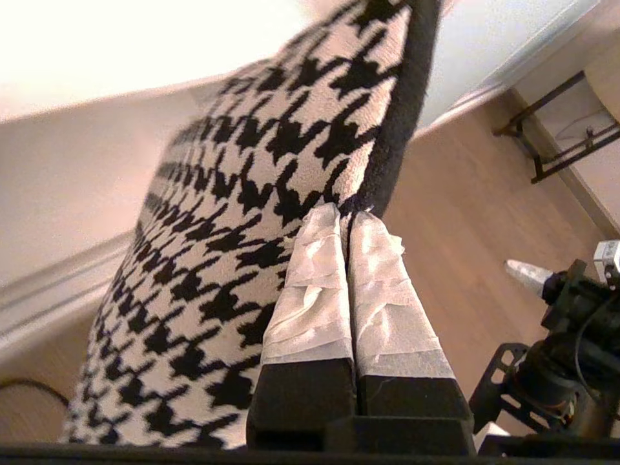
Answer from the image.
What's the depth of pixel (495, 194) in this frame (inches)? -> Looking through the camera, pixel (495, 194) is about 71 inches away.
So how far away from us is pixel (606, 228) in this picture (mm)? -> The z-distance from the camera to pixel (606, 228) is 2050 millimetres.
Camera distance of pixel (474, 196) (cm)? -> In camera coordinates, pixel (474, 196) has a depth of 175 centimetres.
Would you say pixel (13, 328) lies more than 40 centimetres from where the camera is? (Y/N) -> Y
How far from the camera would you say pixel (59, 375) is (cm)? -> The camera is separated from pixel (59, 375) by 78 centimetres.
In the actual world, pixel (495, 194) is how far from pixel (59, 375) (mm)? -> The Euclidean distance from pixel (495, 194) to pixel (59, 375) measures 1693 millimetres.
